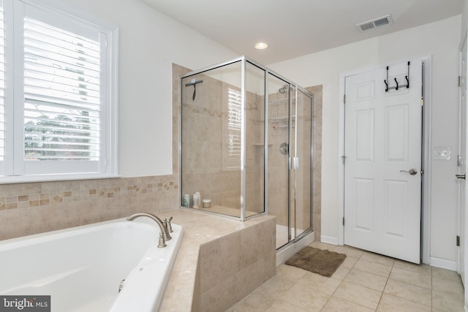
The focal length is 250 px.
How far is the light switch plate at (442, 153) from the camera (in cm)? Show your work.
Opposite edges: (433, 154), (451, 154)
Actual size ~ 17.9 cm
Size in pixels = 451 - 433 = 18 px
Depth = focal length * actual size / size in pixels = 250 * 17.9 / 18 = 248.6 cm
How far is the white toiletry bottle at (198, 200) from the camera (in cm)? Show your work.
Opposite edges: (198, 191), (198, 207)
Actual size ~ 15.7 cm
Size in pixels = 207 - 191 = 16 px
Depth = focal length * actual size / size in pixels = 250 * 15.7 / 16 = 245.3 cm
